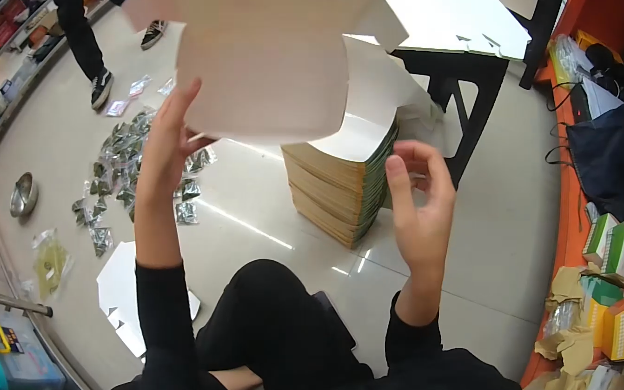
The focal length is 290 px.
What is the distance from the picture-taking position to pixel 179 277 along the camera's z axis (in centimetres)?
32.6

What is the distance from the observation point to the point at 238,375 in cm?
50.6

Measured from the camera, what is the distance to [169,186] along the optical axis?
28.0 cm

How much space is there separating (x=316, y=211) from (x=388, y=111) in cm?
29.1

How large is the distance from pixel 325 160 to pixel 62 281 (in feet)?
3.214

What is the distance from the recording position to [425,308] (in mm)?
267

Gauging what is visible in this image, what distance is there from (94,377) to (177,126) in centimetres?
82.8

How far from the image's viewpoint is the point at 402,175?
23.7cm

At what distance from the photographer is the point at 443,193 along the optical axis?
0.237 meters

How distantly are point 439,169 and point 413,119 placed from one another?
21.9 cm

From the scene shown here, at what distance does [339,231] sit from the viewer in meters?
0.621

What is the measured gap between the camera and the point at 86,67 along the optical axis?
94.2 centimetres

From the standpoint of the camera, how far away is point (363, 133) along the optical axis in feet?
1.285

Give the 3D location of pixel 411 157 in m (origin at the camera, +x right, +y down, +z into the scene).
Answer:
(0.097, -0.035, 0.264)

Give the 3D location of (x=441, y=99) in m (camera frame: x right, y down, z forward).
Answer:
(0.431, -0.306, 0.831)

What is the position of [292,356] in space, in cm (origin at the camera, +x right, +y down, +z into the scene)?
(-3.4, 31.1, 48.5)
